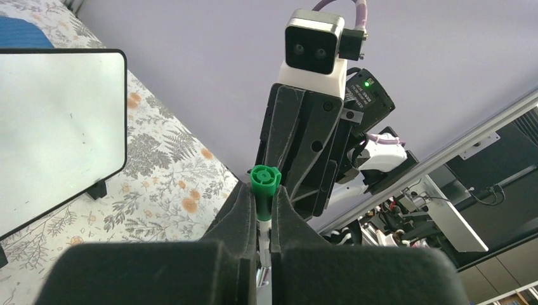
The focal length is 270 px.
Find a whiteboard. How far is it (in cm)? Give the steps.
Location: (62, 88)
Opposite edges: (63, 50), (63, 201)
Size in the image = 201 - 50 = 151 px
Actual size ~ 20.4 cm
Depth = focal length * actual size / size in the image = 270 * 20.4 / 151 = 36.5 cm
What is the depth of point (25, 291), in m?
0.317
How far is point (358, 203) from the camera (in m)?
0.846
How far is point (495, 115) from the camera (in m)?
0.688
